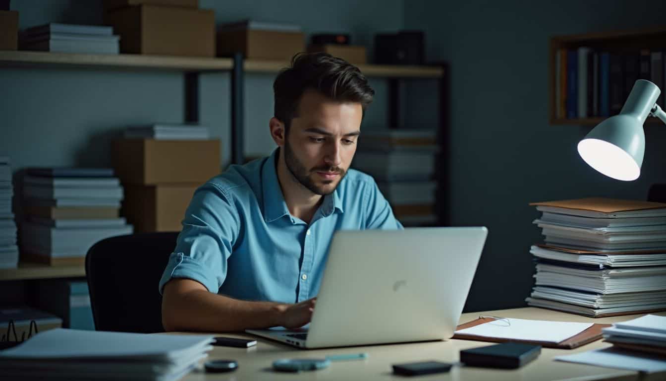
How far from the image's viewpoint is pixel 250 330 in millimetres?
1710

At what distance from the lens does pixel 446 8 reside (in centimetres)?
381

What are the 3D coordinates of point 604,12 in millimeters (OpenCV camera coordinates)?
(953, -625, 3072)

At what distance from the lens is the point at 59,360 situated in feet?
4.23

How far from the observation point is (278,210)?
2008mm

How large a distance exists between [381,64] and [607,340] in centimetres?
229

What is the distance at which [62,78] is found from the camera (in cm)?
326

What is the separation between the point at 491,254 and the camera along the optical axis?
3.62 metres

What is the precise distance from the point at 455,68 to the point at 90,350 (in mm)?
2713

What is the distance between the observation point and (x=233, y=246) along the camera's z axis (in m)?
2.00

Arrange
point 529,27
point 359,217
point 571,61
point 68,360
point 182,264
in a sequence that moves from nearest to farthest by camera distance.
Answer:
point 68,360 → point 182,264 → point 359,217 → point 571,61 → point 529,27

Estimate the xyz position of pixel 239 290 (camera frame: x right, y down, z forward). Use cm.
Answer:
(-21, 23, 200)

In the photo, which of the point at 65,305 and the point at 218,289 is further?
the point at 65,305

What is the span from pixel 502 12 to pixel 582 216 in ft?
5.50

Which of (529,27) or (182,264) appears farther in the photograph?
(529,27)

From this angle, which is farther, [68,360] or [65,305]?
[65,305]

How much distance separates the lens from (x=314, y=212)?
2.08 meters

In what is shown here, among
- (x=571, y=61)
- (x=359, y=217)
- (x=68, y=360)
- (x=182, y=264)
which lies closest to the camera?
(x=68, y=360)

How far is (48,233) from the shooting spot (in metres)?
2.98

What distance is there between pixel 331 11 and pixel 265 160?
188cm

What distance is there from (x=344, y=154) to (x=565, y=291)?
62 centimetres

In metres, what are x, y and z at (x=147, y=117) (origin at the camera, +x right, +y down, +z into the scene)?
(-0.73, -0.28, 3.42)

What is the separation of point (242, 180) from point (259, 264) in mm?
201
